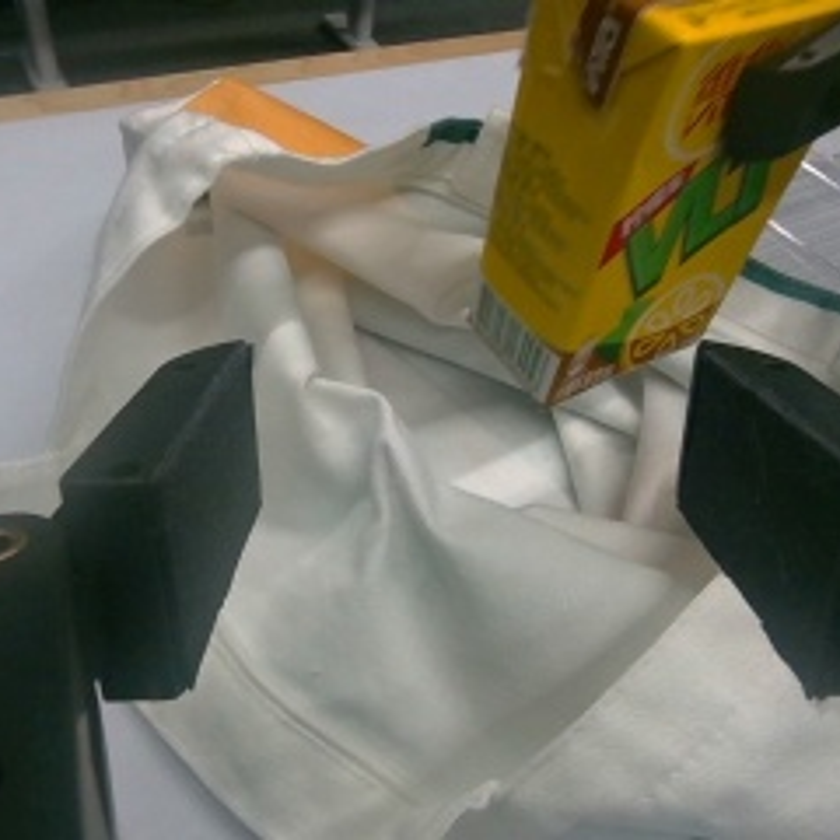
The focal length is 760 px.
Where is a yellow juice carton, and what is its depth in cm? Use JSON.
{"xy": [631, 215], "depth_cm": 16.9}
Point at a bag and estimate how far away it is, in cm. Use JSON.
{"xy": [491, 670], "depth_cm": 19.6}
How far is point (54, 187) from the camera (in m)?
0.361
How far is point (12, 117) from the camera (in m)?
0.417
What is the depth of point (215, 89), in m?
0.292
